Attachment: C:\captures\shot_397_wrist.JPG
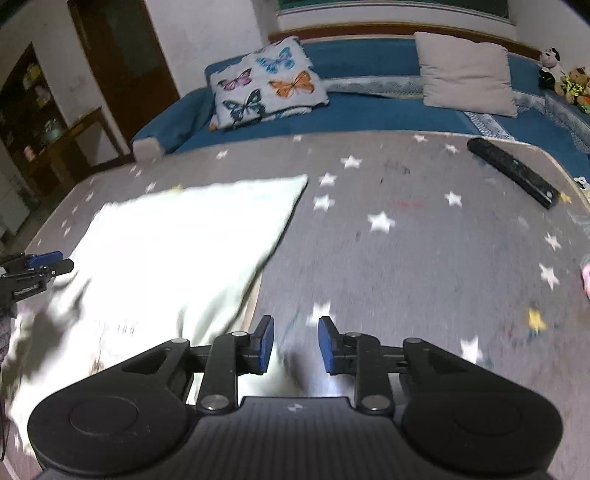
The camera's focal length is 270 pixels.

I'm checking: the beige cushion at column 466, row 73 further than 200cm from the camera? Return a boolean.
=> false
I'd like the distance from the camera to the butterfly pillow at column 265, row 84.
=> about 130.3cm
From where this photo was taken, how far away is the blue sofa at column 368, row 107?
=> about 129.9cm
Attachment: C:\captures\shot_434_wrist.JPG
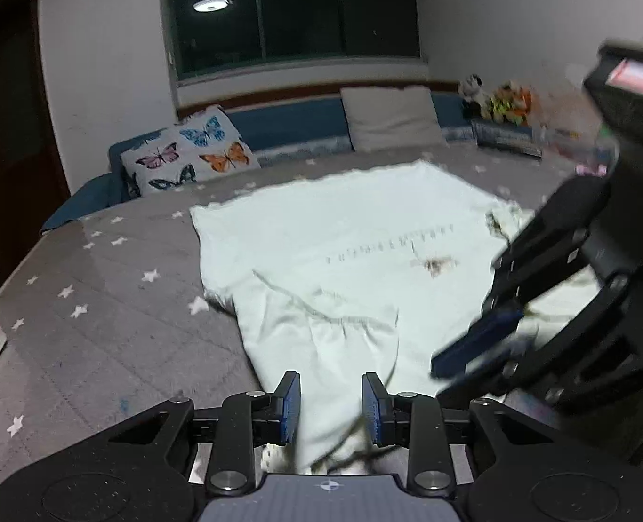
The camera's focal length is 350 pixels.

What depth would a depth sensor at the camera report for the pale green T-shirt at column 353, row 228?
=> about 39.8cm
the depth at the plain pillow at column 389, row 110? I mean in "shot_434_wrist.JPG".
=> about 194.8cm
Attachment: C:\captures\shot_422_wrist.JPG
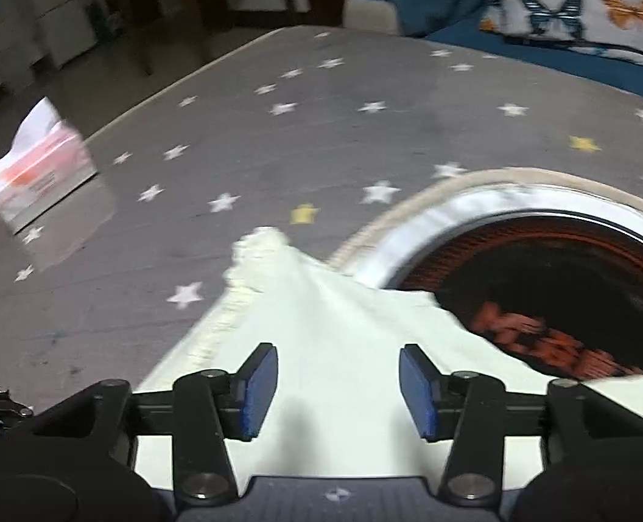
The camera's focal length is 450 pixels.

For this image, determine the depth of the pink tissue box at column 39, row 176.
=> about 41.7cm
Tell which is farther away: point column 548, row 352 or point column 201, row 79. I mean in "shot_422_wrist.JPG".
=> point column 201, row 79
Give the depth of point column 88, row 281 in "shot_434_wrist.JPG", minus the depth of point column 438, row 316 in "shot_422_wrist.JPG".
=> 10.5cm
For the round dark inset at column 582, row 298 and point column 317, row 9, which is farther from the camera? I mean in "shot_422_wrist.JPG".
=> point column 317, row 9
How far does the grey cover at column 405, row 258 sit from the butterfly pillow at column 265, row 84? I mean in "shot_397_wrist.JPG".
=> about 145.2cm
